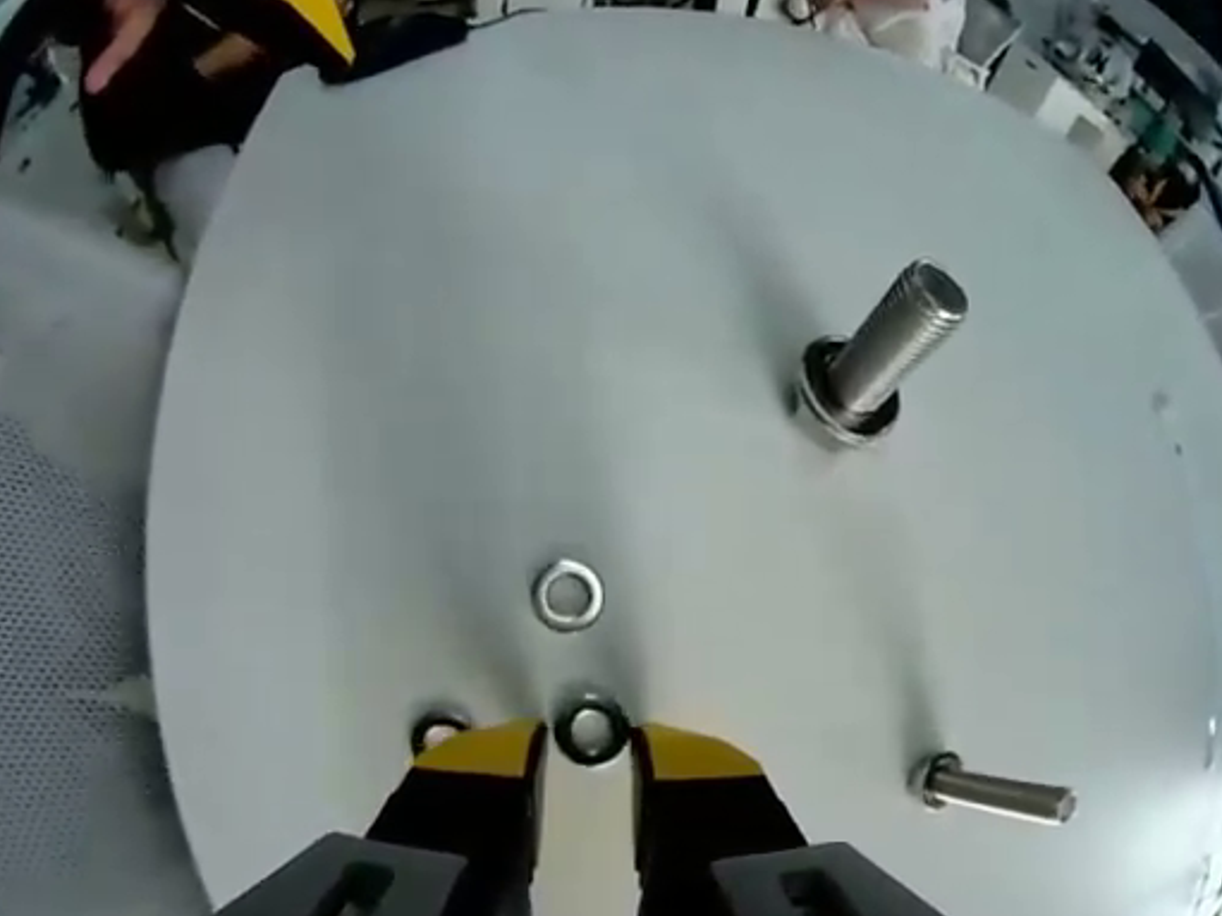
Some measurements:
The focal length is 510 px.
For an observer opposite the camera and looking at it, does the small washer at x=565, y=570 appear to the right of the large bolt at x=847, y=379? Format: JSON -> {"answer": "yes"}
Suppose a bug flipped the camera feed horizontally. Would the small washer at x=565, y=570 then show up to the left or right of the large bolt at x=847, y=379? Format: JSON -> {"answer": "right"}
